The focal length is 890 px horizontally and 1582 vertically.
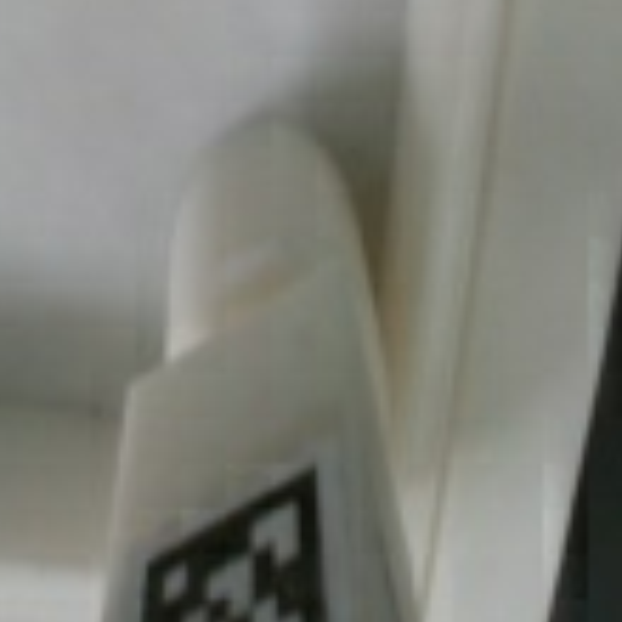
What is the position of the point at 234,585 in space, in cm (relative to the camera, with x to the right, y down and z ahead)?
(-0.8, 1.6, 9.1)

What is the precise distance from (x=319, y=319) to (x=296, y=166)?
0.108 ft

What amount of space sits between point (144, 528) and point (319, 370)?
2.3 cm

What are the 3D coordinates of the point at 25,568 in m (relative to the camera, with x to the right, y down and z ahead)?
(-0.044, 0.022, 0.139)

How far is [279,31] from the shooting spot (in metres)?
0.142

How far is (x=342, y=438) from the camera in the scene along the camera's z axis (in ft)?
0.320

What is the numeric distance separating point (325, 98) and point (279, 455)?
0.178ft

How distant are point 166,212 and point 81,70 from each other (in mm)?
19

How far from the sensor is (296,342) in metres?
0.111

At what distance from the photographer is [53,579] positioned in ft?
0.458

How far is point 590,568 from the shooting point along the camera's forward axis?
18.0cm

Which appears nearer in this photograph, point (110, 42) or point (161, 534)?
point (161, 534)

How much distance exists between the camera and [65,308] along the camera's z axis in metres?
0.152

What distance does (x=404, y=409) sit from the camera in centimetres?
13.7

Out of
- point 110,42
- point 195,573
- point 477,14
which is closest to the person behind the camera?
point 195,573

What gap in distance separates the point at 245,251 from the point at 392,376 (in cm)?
2.6

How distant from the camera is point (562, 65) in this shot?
11.9cm

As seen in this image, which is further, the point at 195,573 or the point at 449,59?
the point at 449,59

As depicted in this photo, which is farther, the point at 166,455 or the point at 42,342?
the point at 42,342

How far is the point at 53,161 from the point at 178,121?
2.0 cm

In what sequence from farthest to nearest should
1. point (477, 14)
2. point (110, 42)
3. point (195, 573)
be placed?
1. point (110, 42)
2. point (477, 14)
3. point (195, 573)

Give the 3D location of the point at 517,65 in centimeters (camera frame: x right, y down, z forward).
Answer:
(2.8, -1.9, 11.9)

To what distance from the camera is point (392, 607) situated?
0.276 feet
